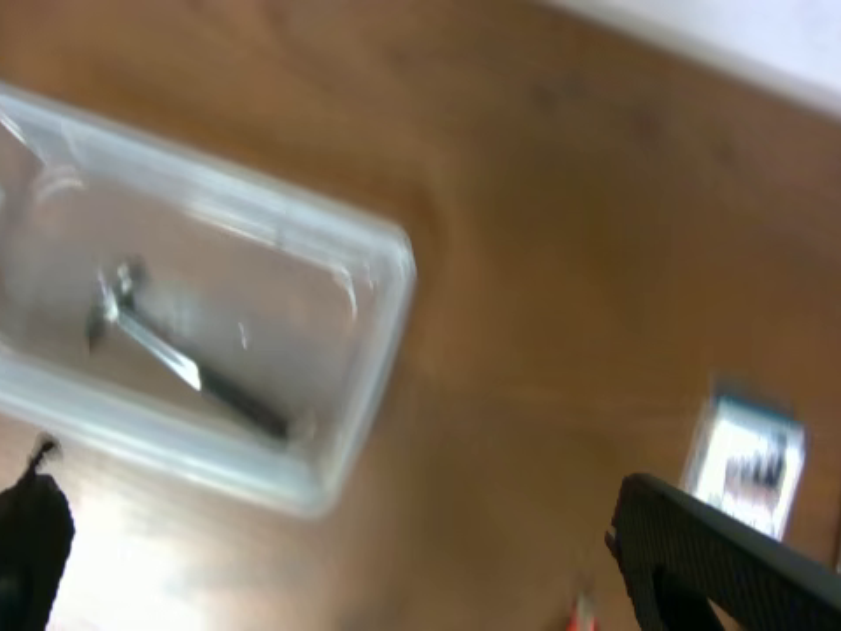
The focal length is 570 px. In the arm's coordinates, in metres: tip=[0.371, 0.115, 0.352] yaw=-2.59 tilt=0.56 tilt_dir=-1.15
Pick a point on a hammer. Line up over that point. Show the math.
Hammer: at (118, 283)
Going straight down, the gripper lands at: (301, 414)
Gap right in the image ≈ -0.148 m
Gap up in the image ≈ 0.103 m
Image right, in the arm's axes = (cos(yaw), sin(yaw)) = (cos(-2.59), sin(-2.59)) = (-0.852, -0.524)
Image up, in the arm's axes = (-sin(yaw), cos(yaw)) = (0.524, -0.852)
Move = gap right × image right + gap up × image up = -0.148 × (-0.852, -0.524) + 0.103 × (0.524, -0.852) = (0.180, -0.010) m
New position = tip + move = (0.371, 0.115) + (0.180, -0.010) = (0.551, 0.105) m
Length of the move = √(0.180² + (-0.010)²) = 0.180 m
Lined up to begin with (within 0.02 m)? 0.180 ≥ 0.02, so no
